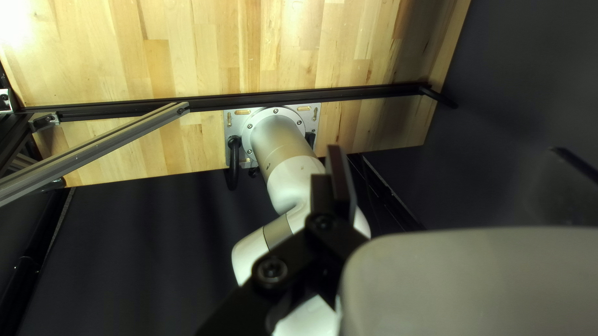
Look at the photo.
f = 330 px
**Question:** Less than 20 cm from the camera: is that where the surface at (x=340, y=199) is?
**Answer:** yes

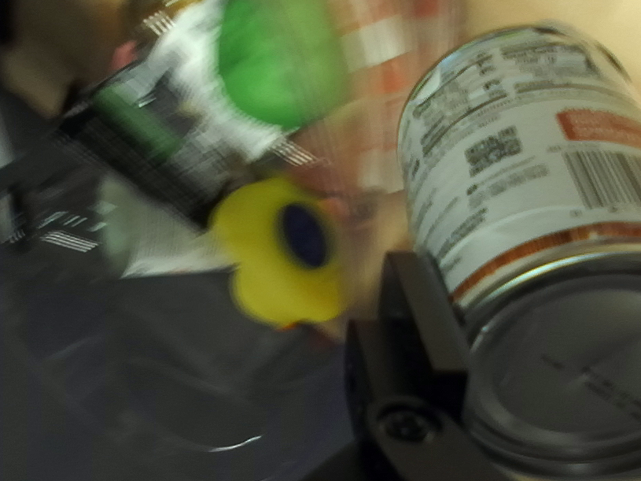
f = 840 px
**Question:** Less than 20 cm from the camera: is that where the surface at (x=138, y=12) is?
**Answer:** no

